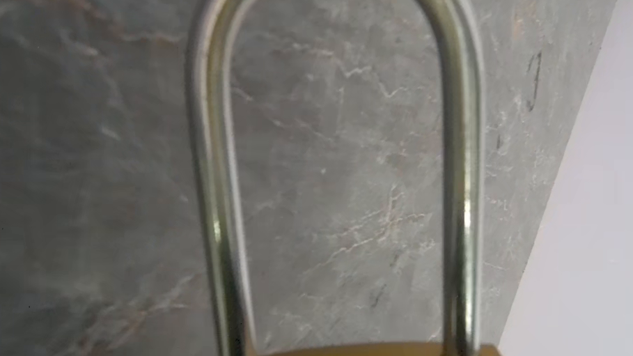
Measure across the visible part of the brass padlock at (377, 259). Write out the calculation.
Real size ≈ 4.5 cm
Opposite edges: (208, 275), (479, 250)
Apparent size = √((479 - 208)² + (275 - 250)²) = 272 px
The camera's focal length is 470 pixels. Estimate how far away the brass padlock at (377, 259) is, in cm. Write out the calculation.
Depth = focal length × real size / apparent size = 470 × 4.5 / 272 = 7.8 cm
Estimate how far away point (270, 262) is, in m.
0.132
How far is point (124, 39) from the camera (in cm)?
8.1
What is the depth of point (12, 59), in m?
0.068
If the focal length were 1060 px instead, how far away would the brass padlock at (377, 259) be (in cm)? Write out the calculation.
Depth = focal length × real size / apparent size = 1060 × 4.5 / 272 = 17.5 cm
